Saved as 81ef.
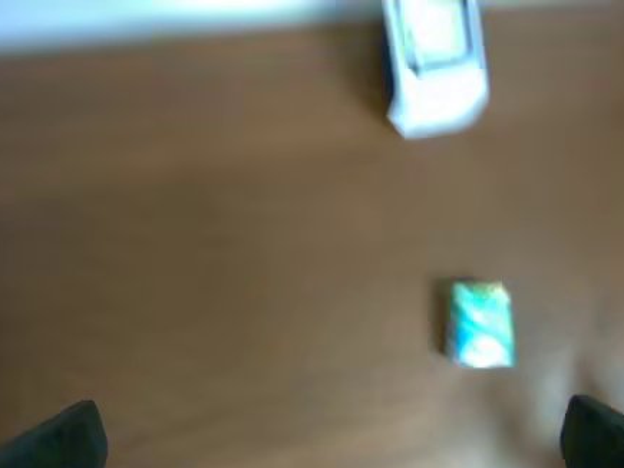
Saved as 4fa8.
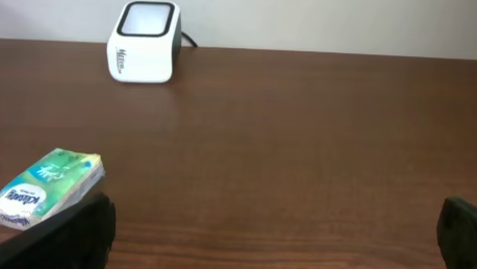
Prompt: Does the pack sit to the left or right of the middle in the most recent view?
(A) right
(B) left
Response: B

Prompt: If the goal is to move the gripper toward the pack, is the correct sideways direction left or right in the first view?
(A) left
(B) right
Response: B

